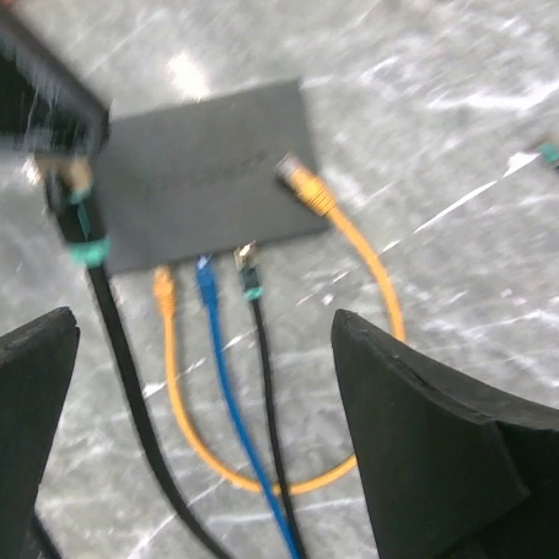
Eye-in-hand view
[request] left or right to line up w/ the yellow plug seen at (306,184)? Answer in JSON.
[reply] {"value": "right"}
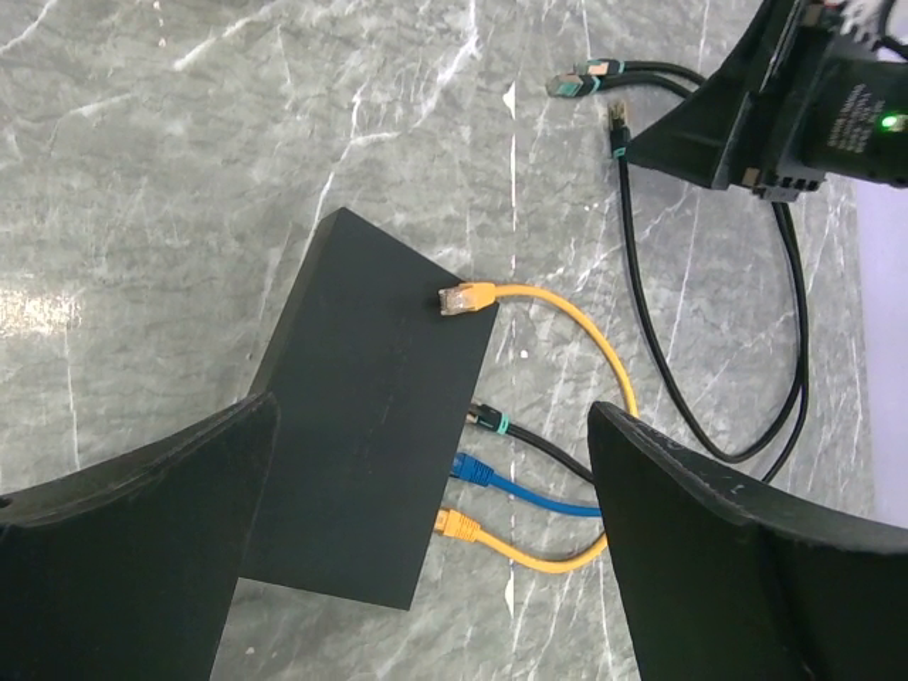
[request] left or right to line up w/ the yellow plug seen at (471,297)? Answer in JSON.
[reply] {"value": "right"}
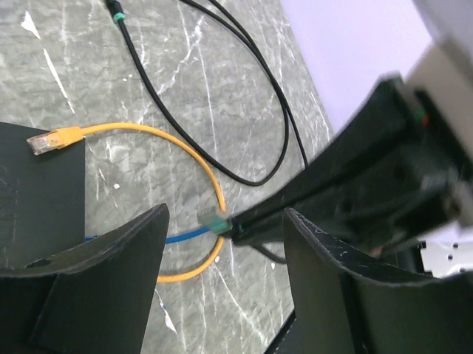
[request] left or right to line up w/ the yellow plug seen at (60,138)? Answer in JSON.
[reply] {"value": "left"}
